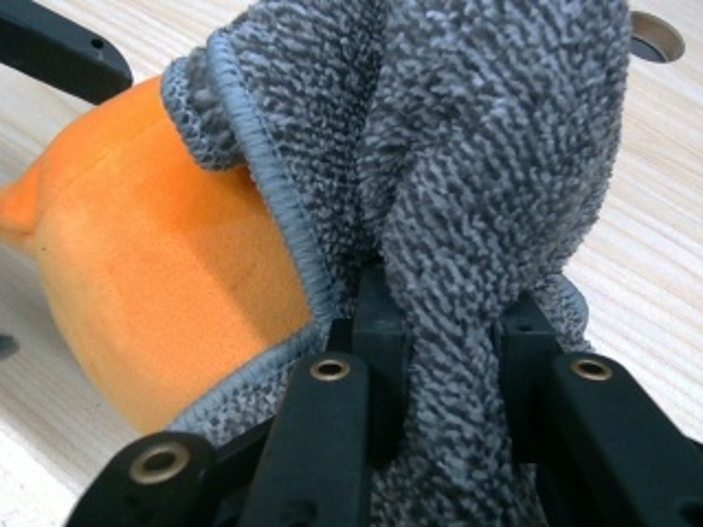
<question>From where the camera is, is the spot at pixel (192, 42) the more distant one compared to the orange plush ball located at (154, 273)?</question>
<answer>Yes</answer>
